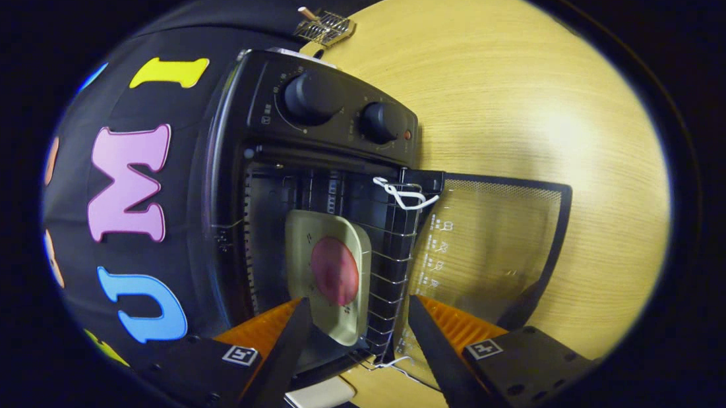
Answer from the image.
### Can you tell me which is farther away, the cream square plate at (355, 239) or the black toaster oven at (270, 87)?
The cream square plate

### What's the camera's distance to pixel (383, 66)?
About 259 mm

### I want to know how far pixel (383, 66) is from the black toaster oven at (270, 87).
About 240 mm

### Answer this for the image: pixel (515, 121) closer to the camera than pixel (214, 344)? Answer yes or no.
No

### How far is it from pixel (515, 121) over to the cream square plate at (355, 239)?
About 200 mm

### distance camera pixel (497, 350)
About 55 mm

